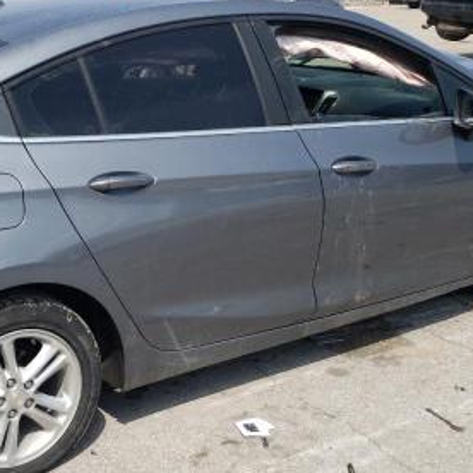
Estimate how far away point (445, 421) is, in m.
3.56
